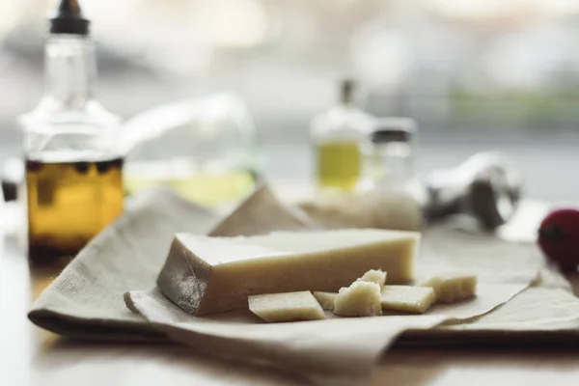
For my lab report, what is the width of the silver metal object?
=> roughly 65 mm
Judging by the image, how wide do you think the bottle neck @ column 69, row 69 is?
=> roughly 40 mm
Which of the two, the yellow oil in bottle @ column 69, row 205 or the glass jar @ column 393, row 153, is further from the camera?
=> the glass jar
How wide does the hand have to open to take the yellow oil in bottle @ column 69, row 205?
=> roughly 77 mm
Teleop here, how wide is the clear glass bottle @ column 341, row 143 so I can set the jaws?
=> roughly 57 mm
